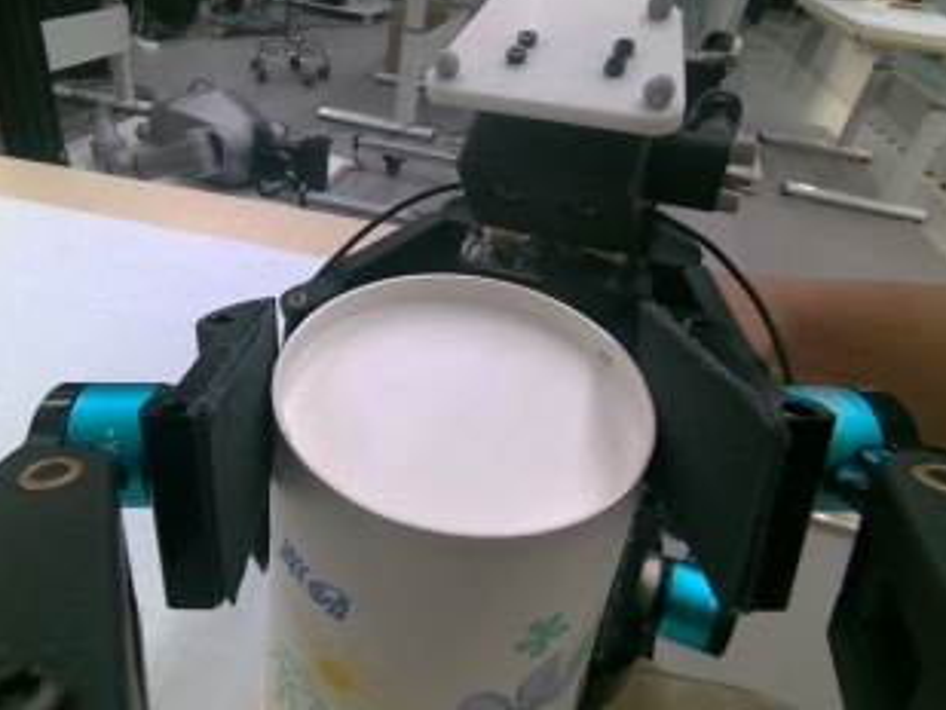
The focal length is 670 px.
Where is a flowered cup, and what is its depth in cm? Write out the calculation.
Pixel: (451, 482)
Edge pixels: (273, 488), (637, 500)
Apparent span = √((637 − 273)² + (500 − 488)²) = 364 px
Physical span ≈ 4.7 cm
Depth = focal length × physical span ÷ apparent span = 670 × 4.7 ÷ 364 = 8.7 cm
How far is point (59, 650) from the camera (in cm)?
4.9
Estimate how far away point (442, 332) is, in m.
0.10
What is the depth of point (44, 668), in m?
0.05
